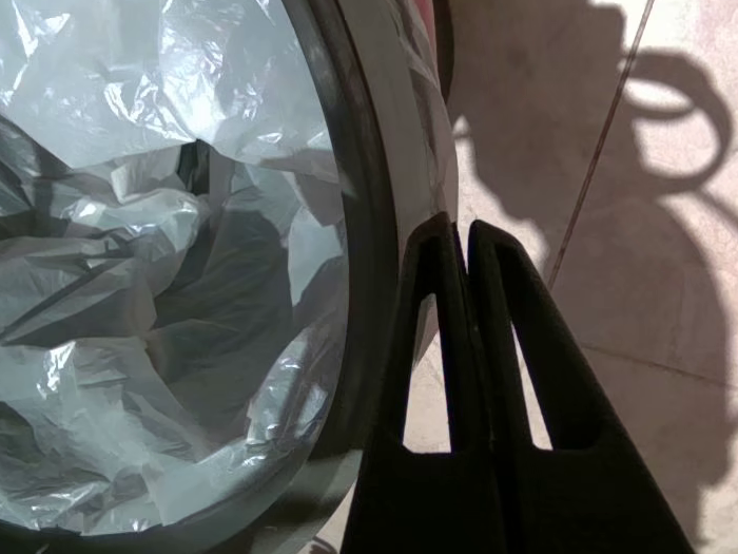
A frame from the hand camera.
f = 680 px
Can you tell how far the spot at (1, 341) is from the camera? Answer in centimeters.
22.7 cm, roughly.
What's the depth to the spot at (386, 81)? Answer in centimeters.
Around 11.0 cm.
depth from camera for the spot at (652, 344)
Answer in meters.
Around 0.422 m.
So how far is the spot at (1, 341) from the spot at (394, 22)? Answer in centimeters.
About 17.9 cm, straight-line.
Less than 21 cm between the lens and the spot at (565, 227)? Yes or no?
No.
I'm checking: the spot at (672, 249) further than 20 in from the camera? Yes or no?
No.
